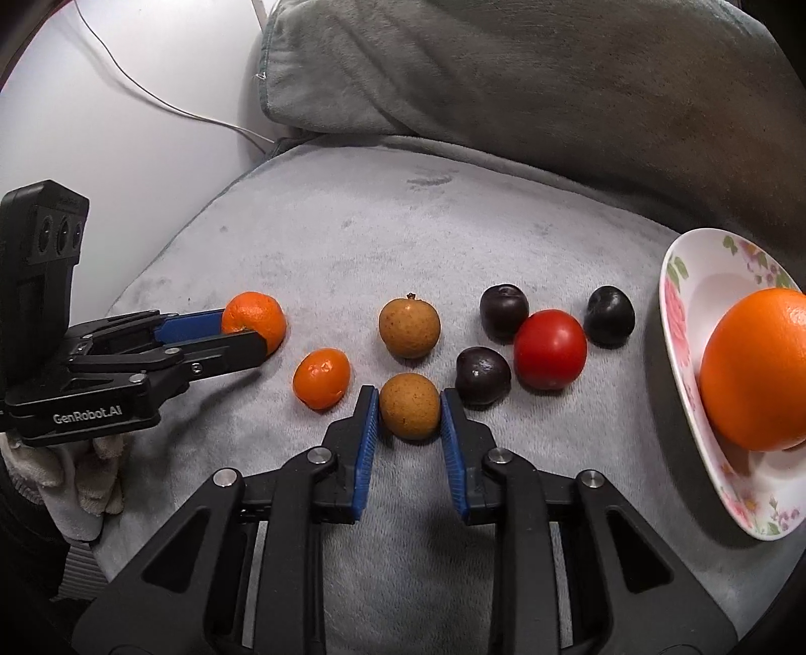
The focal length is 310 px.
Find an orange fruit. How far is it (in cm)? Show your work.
Location: (323, 374)
Edge pixels: (302, 360), (344, 394)
Span in pixels = √((344 − 302)² + (394 − 360)²) = 54 px
True span ≈ 2.3 cm
Distance = focal length × true span / span in pixels = 310 × 2.3 / 54 = 13.2 cm
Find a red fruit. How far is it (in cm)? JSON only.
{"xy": [549, 342], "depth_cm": 10.7}
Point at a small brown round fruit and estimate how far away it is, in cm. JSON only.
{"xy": [409, 399], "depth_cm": 10.9}
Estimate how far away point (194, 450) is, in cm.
12.7
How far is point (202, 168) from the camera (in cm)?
28.6
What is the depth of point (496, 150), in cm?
23.1
